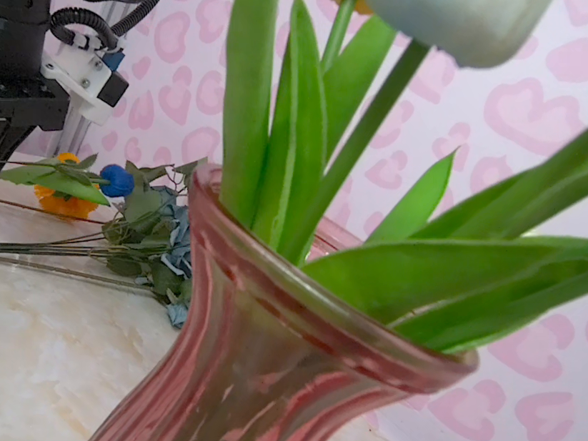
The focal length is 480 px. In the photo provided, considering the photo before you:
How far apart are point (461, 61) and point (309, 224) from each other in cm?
5.0

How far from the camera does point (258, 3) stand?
114 millimetres

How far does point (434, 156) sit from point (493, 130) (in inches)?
2.55

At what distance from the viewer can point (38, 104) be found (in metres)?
0.33

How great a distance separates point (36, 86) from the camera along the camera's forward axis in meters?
0.34

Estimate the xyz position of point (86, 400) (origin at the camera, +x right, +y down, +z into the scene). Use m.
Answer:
(-0.157, 0.128, 0.332)

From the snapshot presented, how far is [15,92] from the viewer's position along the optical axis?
31.8 centimetres

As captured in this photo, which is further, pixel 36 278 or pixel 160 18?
pixel 160 18

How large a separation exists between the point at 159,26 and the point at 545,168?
767mm

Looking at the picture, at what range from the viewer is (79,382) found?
0.34 meters

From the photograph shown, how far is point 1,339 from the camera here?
13.10 inches

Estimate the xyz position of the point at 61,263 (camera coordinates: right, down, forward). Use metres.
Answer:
(-0.247, 0.043, 0.476)

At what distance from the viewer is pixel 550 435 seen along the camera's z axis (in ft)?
1.81

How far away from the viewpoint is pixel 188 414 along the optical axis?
0.14 m

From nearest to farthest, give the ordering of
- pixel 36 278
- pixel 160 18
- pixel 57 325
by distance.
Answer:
pixel 57 325 → pixel 36 278 → pixel 160 18

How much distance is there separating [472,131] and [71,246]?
1.555 ft

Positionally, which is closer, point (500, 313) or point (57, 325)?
point (500, 313)

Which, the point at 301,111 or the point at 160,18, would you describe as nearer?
the point at 301,111

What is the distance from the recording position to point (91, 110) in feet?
1.36

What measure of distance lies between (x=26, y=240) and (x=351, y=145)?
0.46 metres

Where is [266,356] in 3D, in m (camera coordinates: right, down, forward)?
(-0.008, 0.033, 0.120)

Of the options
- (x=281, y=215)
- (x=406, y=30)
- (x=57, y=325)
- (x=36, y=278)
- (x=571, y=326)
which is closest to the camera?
(x=406, y=30)

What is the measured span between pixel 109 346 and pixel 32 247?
138mm
